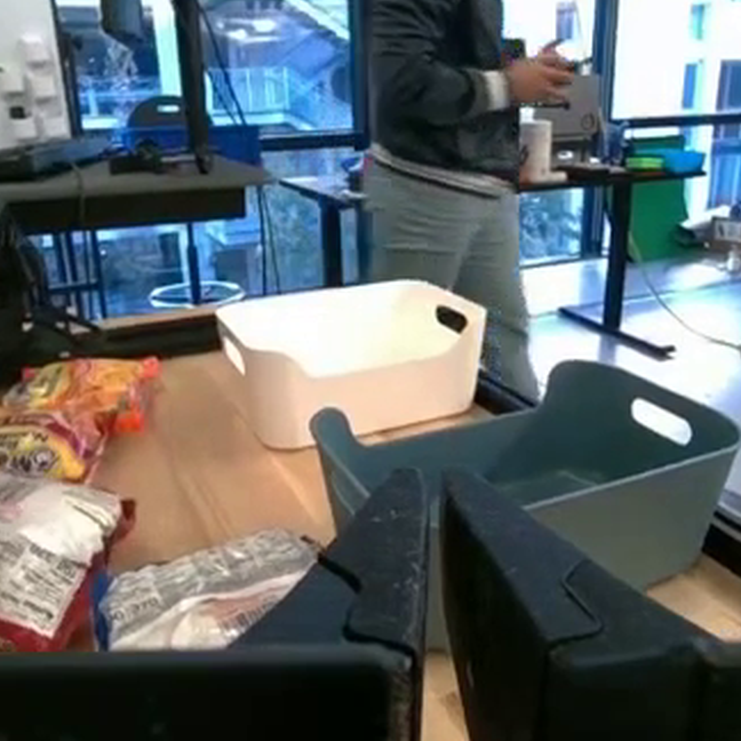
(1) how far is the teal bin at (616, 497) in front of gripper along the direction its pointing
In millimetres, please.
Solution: About 197 millimetres.
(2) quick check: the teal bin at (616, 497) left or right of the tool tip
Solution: Right.
